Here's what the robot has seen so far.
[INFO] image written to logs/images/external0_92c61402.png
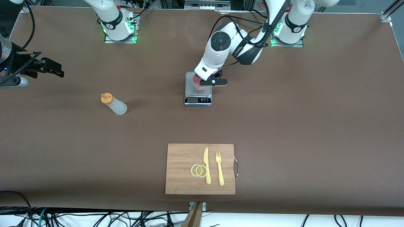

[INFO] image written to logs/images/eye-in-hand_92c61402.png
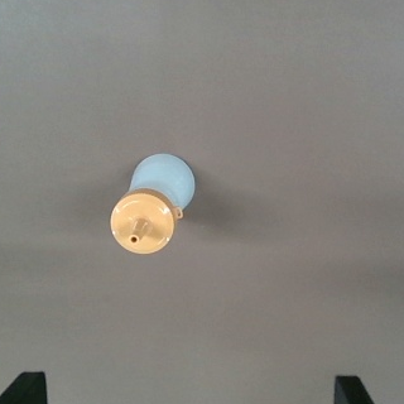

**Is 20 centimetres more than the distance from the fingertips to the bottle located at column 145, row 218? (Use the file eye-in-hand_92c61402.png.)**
Nope

